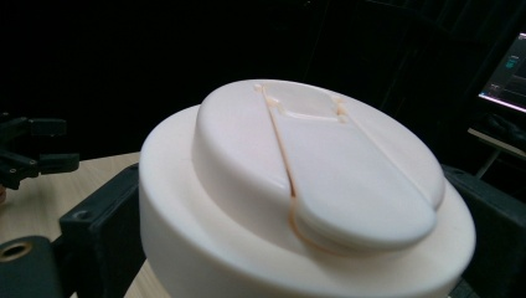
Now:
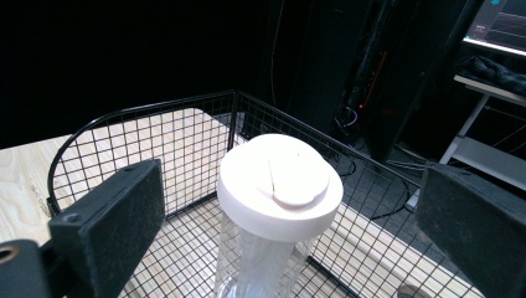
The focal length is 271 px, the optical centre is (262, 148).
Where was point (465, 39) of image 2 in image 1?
[480, 95]
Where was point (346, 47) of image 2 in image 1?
[369, 91]
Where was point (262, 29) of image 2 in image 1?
[293, 67]
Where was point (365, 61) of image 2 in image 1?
[384, 105]
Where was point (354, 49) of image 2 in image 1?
[375, 93]
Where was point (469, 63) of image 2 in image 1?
[483, 119]
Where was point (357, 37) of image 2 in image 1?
[380, 84]
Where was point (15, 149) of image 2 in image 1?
[112, 159]
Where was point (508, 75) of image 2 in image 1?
[518, 133]
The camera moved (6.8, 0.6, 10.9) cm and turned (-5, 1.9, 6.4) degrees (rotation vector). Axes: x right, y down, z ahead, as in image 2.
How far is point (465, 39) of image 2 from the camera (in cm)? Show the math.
Match in image 1: (480, 95)
Lens distortion: small
With the camera's turn undone = (480, 95) rotated by (5, -1.9, -6.4) degrees = (462, 48)
Disparity in y = 48 − 39 = 9 px, too small to triangulate
Depth by eye ≈ 139.7 cm
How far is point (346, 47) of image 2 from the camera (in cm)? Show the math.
Match in image 1: (369, 91)
Lens distortion: small
With the camera's turn undone = (369, 91) rotated by (5, -1.9, -6.4) degrees = (353, 55)
Disparity in y = 55 − 47 = 8 px, too small to triangulate
Depth by eye ≈ 140.4 cm
